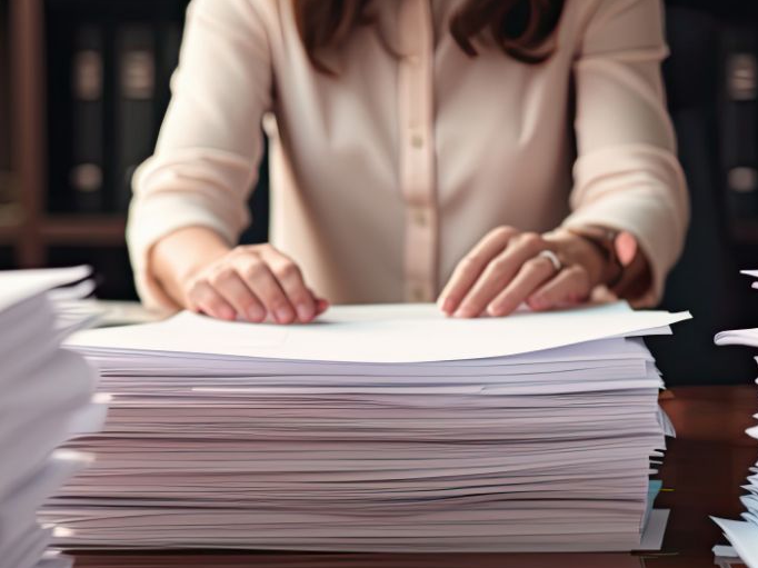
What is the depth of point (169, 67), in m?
2.572
